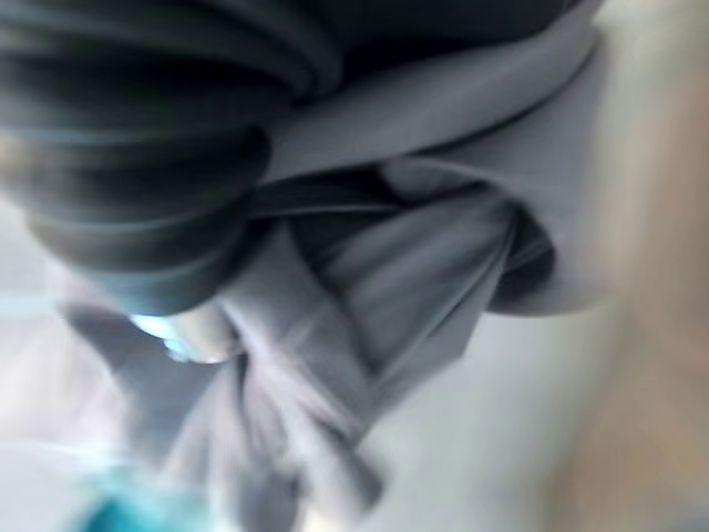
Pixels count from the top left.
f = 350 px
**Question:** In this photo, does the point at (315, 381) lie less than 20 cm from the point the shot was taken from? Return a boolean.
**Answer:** true

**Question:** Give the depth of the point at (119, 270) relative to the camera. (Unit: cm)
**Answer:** The depth is 6.1 cm.

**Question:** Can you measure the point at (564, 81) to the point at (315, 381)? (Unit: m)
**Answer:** About 0.093 m apart.

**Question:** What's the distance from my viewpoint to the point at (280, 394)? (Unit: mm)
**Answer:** That's 103 mm.

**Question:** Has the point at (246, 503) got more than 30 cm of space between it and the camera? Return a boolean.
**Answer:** false

